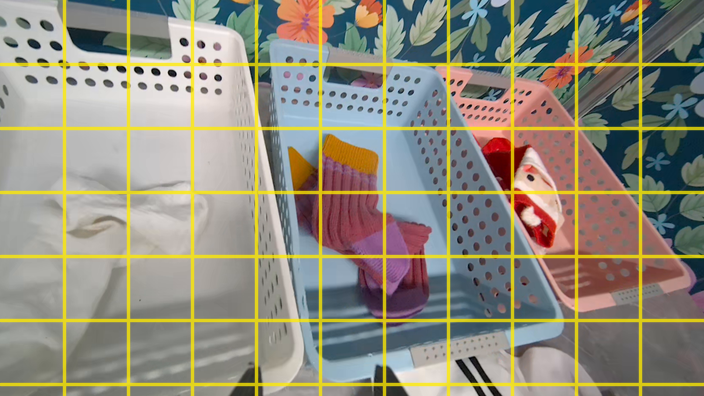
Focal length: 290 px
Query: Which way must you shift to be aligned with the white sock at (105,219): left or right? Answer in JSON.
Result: {"answer": "left"}
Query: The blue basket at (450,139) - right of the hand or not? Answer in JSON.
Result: {"answer": true}
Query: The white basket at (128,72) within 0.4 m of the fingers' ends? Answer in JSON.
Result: {"answer": true}
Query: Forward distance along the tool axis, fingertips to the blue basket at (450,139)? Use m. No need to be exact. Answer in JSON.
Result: {"answer_m": 0.27}
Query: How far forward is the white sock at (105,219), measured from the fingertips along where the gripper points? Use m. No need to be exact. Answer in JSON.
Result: {"answer_m": 0.12}
